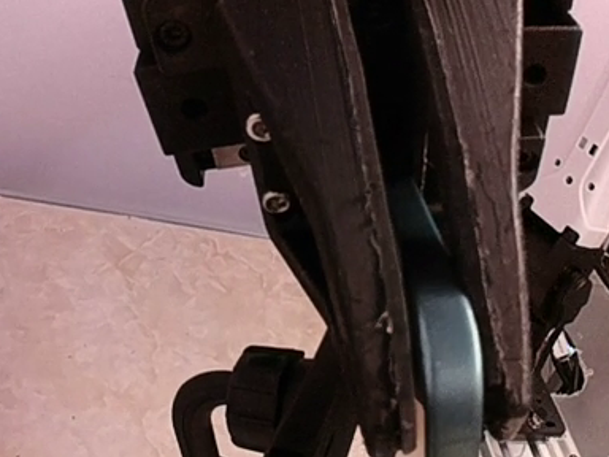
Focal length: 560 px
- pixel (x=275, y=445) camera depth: 100 mm.
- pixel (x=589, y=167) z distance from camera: 364 mm.
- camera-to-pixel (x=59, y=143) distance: 569 mm.
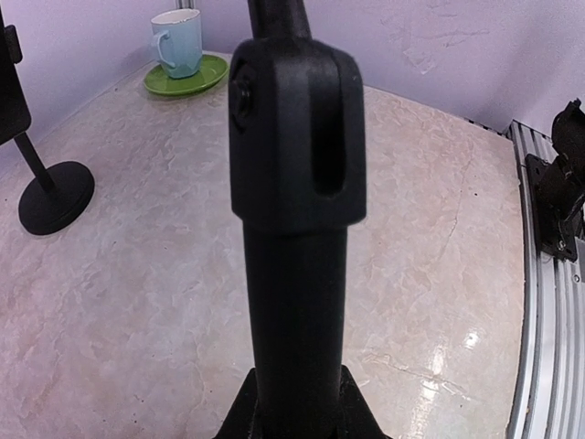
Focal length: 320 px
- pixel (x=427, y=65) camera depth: 513 mm.
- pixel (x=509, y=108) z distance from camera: 490 mm.
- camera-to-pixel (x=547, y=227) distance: 322 mm.
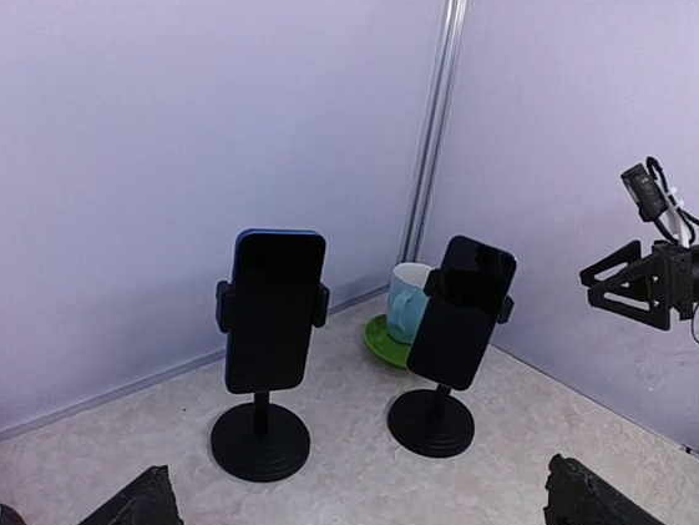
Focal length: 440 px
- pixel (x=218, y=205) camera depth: 538 mm.
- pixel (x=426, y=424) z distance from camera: 510 mm.
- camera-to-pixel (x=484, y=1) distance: 669 mm.
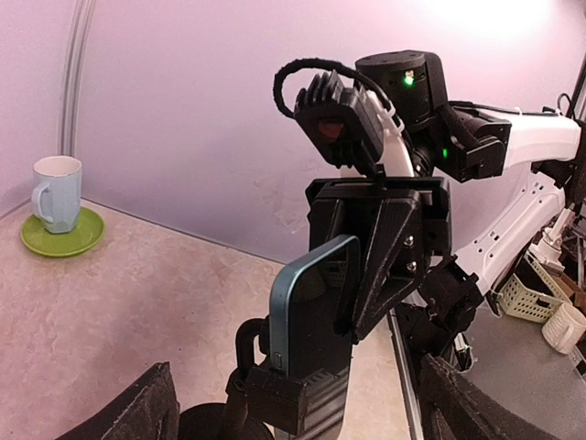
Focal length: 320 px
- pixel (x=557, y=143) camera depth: 287 mm.
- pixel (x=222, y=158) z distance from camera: 590 mm.
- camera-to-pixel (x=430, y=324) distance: 429 mm.
